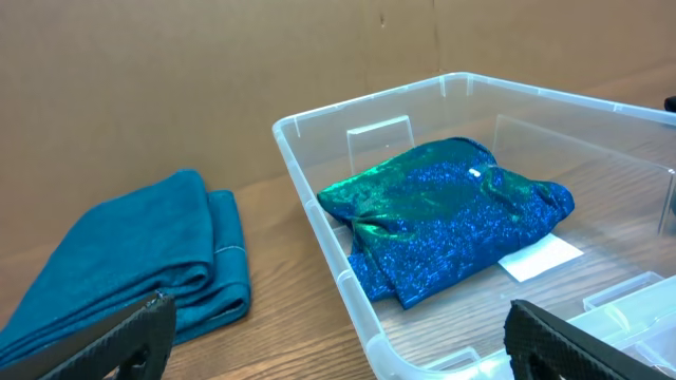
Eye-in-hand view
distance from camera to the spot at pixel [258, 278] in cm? 38.3
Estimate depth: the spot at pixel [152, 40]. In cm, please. 48.5
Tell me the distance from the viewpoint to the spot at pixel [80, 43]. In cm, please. 46.4
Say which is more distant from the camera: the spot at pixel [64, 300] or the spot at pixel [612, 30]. spot at pixel [612, 30]
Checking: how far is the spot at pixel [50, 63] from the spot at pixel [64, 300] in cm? 33.8
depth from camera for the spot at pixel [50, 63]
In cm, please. 46.4
